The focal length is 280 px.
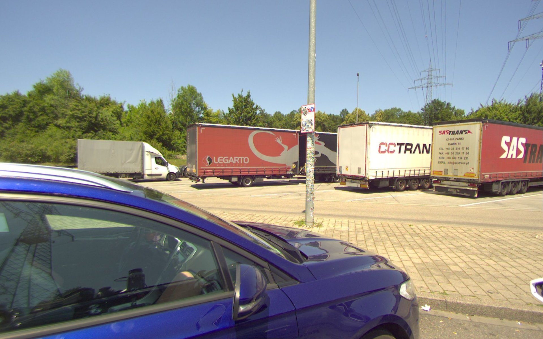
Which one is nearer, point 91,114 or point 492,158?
point 492,158

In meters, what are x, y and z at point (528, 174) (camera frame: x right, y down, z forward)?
(16.08, 0.17, 17.56)

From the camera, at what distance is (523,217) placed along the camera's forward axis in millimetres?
8759

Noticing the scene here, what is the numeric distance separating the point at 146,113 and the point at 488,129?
1431 inches

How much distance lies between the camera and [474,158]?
1402cm

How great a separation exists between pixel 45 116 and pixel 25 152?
16084mm

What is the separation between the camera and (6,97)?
38.1 meters

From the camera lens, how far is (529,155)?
57.3ft

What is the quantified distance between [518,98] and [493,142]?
3054 cm

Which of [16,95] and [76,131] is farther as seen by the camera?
[16,95]

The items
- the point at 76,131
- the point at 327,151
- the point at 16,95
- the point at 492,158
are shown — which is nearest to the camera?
the point at 492,158

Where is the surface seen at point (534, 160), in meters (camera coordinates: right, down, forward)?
(16.71, -0.72, 17.84)

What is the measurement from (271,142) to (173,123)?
3054 cm

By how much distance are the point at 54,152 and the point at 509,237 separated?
35.2 meters

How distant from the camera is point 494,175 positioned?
15.2 meters

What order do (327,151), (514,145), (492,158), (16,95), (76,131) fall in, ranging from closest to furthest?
(492,158)
(514,145)
(327,151)
(76,131)
(16,95)

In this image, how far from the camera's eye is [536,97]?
3689 cm

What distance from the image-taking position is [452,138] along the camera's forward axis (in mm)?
15243

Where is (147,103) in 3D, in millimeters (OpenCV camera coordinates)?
(-19974, -10395, 44226)

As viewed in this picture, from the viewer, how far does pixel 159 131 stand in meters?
36.2

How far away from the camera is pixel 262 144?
1958 cm

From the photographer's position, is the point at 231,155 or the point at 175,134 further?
the point at 175,134

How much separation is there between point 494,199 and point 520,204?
1.69 metres
